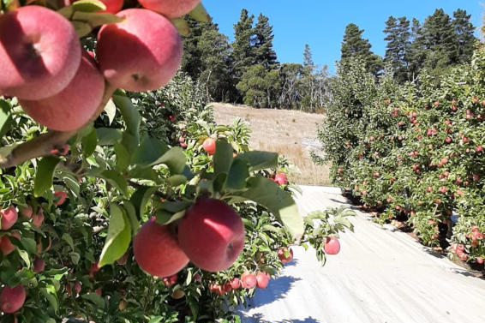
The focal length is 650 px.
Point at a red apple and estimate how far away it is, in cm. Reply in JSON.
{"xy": [32, 53], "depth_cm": 51.5}
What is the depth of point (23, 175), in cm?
88.4
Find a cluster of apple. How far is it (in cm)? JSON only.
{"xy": [191, 240], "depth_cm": 59.9}
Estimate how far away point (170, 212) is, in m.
0.61
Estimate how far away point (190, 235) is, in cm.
60.0
